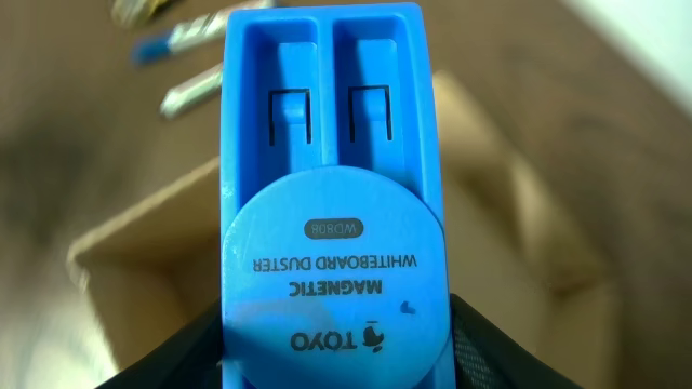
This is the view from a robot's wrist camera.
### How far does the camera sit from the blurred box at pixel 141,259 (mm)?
222 millimeters

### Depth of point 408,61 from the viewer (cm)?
9 centimeters

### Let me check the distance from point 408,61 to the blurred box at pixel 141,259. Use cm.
21 centimeters

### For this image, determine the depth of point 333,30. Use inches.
4 inches

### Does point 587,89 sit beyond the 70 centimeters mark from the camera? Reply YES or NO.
NO

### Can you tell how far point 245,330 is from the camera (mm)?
74 millimeters

